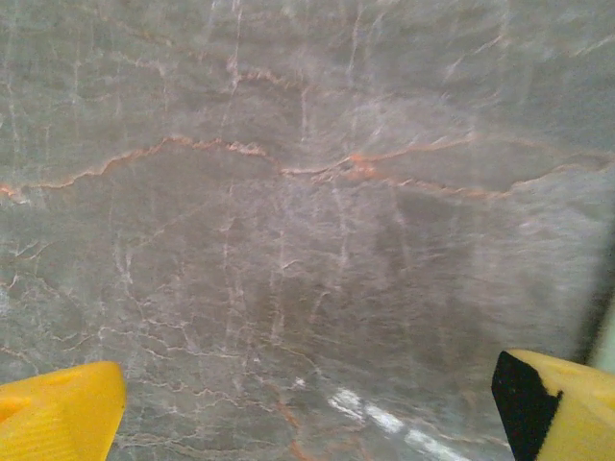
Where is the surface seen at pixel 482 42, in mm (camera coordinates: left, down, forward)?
(-56, -58, 116)

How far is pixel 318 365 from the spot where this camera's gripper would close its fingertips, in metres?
0.038

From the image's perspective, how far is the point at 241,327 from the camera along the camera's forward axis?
0.452 feet

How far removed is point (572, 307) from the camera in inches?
4.28

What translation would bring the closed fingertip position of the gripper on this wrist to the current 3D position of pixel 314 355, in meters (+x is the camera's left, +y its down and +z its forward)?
(-0.003, 0.008, 0.037)

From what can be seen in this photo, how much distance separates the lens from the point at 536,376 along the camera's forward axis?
0.076 metres

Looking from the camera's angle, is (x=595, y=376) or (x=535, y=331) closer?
(x=595, y=376)

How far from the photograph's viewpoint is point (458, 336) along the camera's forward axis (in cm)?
11.7

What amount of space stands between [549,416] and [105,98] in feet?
0.588

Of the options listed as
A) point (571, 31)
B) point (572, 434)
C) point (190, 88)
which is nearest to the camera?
point (572, 434)

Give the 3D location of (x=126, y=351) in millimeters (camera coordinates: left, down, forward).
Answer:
(71, 48, 152)

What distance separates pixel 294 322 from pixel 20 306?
0.129m

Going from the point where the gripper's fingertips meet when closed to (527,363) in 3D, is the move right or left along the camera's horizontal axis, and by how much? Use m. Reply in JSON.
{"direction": "right", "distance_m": 0.047}

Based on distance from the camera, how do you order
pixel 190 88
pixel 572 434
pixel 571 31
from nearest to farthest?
pixel 572 434, pixel 571 31, pixel 190 88

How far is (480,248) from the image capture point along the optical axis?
4.55 inches

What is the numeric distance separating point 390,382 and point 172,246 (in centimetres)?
9.3

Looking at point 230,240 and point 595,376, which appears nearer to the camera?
point 595,376

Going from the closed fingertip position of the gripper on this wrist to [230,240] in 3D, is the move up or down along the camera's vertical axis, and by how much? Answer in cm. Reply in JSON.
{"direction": "up", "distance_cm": 3.1}

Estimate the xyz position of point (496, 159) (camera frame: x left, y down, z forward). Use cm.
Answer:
(-5.9, -2.2, 11.5)

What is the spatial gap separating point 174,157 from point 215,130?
0.020 metres

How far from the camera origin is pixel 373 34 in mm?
125

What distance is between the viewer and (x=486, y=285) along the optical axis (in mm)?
115

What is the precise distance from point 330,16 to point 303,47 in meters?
0.013

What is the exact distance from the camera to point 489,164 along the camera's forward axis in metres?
0.115

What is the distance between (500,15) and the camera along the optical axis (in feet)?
0.375

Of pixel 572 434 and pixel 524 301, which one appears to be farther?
pixel 524 301

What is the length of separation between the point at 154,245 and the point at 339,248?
0.074 m
